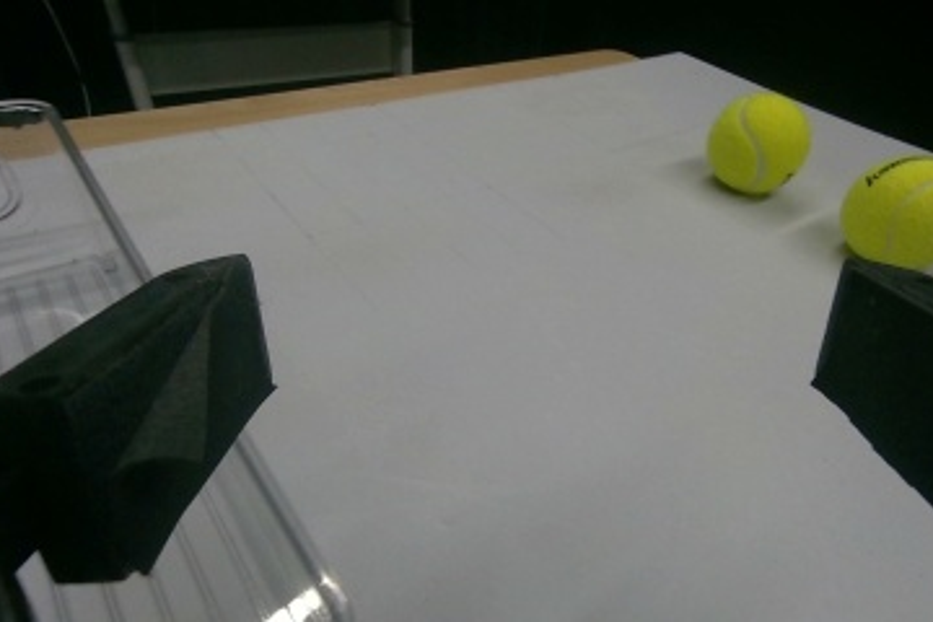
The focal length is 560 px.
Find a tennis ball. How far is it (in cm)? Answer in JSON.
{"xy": [760, 133], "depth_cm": 35.9}
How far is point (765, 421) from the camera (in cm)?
23.8
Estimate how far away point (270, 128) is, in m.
0.392
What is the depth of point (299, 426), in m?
0.207
